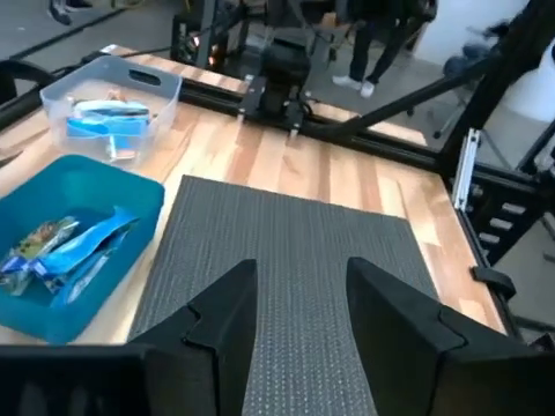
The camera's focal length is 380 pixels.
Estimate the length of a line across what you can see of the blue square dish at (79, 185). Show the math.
Physical span ≈ 13.7 cm
Edges: (1, 199), (115, 287)
Span in the image = √((115 - 1)² + (287 - 199)²) = 144 px
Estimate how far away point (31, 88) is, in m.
0.61
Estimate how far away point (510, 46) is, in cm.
60.3
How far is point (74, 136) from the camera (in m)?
0.52
